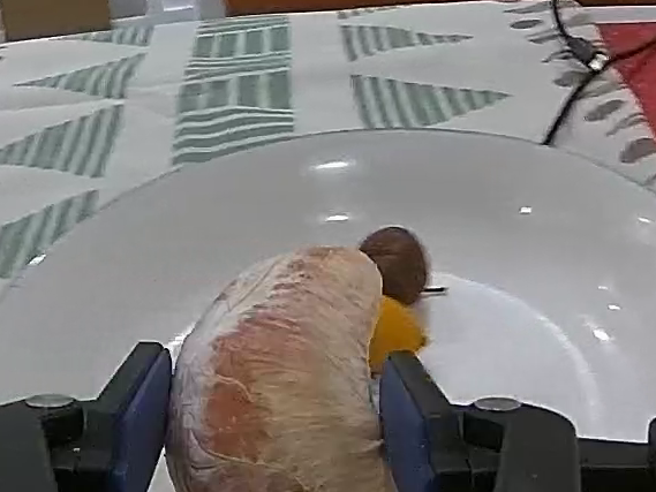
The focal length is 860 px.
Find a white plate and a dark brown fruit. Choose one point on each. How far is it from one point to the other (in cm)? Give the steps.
White plate: pixel (592, 304), depth: about 23.4 cm
Dark brown fruit: pixel (406, 263), depth: about 25.4 cm
Difference in the image plane: about 5.3 cm
Depth difference = 25.4 - 23.4 = 2.0 cm
Distance = sqrt(difference in the image plane^2 + depth difference^2) = sqrt(5.3^2 + 2.0^2) = 5.7 cm
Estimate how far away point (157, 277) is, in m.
0.268
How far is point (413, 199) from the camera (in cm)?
28.4
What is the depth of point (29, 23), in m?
1.732
